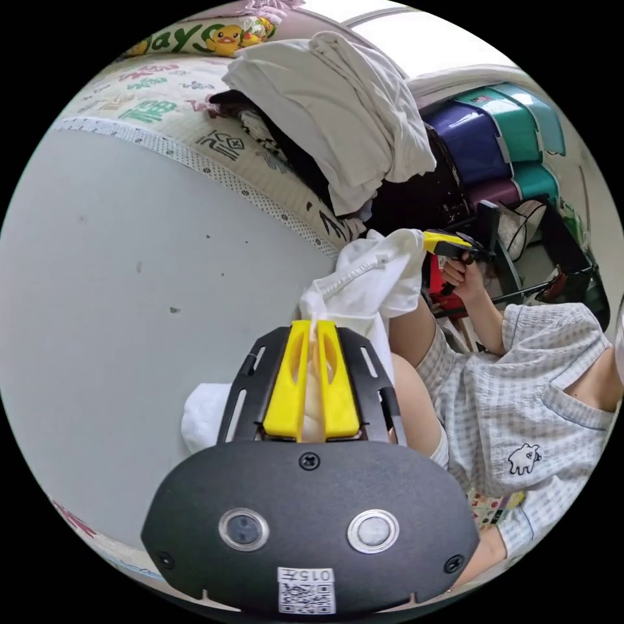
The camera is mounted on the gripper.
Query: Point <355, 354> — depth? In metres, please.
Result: around 0.093 m
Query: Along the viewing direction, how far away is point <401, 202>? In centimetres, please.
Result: around 88.7 cm
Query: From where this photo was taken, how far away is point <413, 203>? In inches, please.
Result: around 34.1 in
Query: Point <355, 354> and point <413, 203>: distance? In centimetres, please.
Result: around 118.9 cm
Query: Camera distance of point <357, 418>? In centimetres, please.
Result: around 6.4 cm
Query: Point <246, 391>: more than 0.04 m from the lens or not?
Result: yes
